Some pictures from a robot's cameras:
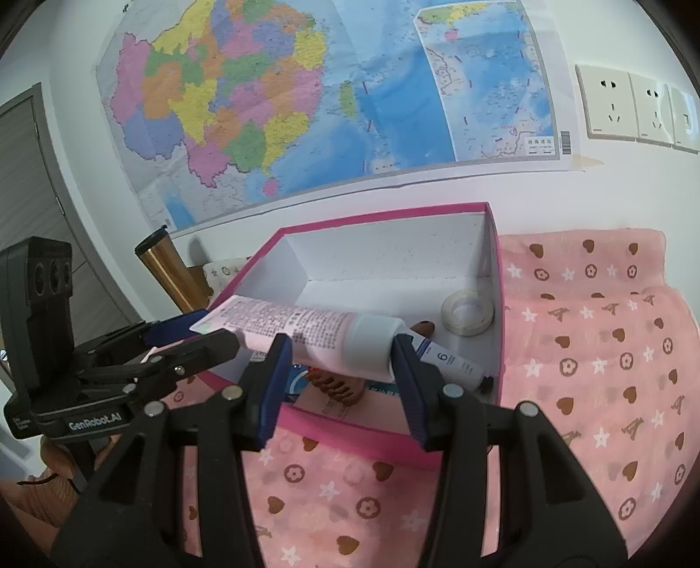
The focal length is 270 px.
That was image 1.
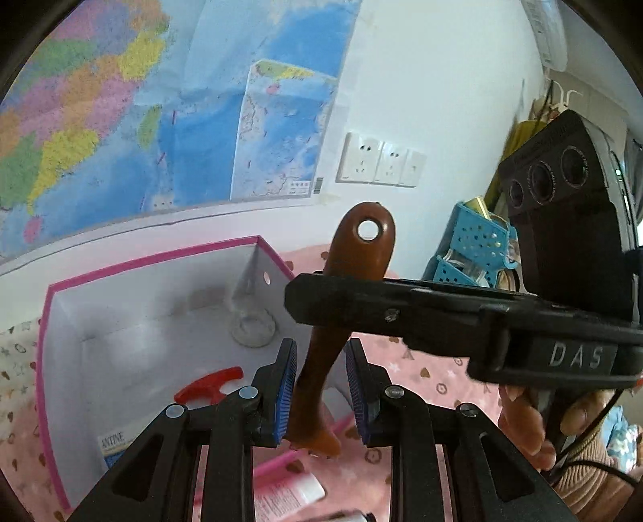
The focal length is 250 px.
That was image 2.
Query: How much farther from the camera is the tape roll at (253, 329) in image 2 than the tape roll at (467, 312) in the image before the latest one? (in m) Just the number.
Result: 0.051
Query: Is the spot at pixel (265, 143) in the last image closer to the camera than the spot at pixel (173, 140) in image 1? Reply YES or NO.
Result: YES
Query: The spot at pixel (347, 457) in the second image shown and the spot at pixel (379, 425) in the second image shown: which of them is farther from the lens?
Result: spot at pixel (347, 457) in the second image shown
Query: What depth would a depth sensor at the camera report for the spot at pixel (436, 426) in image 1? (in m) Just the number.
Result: 0.065
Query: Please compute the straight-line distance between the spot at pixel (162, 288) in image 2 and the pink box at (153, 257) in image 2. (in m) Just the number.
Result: 0.048
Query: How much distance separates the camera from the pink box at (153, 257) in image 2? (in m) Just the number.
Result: 0.234
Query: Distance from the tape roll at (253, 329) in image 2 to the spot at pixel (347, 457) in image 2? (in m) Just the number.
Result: 0.202
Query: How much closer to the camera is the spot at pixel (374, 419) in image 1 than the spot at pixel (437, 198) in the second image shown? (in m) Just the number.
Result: 0.445
